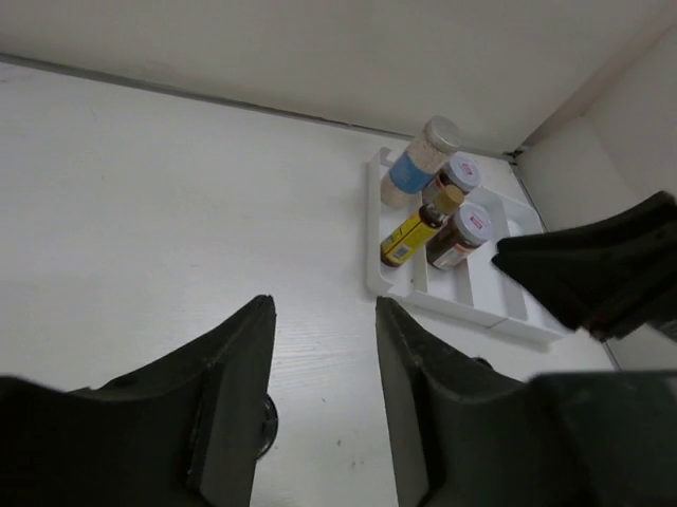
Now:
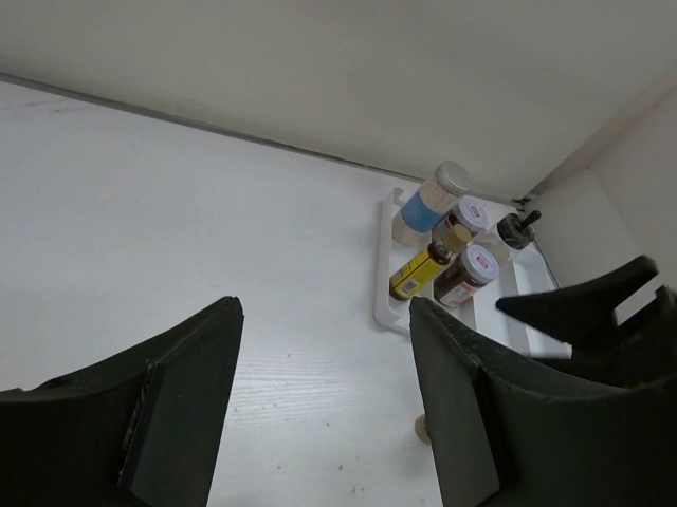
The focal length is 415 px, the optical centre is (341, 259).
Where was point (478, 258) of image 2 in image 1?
[472, 218]
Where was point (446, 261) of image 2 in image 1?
[439, 224]
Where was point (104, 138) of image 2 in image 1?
[60, 110]
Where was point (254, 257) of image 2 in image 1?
[236, 231]
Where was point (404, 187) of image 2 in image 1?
[391, 146]
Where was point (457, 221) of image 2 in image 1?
[449, 181]
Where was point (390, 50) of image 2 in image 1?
out of view
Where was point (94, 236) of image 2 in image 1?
[59, 220]
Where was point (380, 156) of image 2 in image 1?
[364, 114]
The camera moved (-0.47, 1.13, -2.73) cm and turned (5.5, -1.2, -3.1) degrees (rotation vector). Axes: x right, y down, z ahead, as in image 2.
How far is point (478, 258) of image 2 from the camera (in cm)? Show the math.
In image 1: (472, 218)
Lens distortion: small
With the camera's turn undone = (472, 218) rotated by (-5.5, 1.2, 3.1) degrees = (482, 265)
Disparity in y = 265 - 258 = 7 px, too small to triangulate
Depth: about 61.0 cm
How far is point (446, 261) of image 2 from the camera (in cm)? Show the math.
In image 1: (439, 224)
Lens distortion: small
With the camera's turn undone = (439, 224) rotated by (-5.5, 1.2, 3.1) degrees = (449, 269)
Disparity in y = 269 - 261 = 8 px, too small to triangulate
Depth: about 55.3 cm
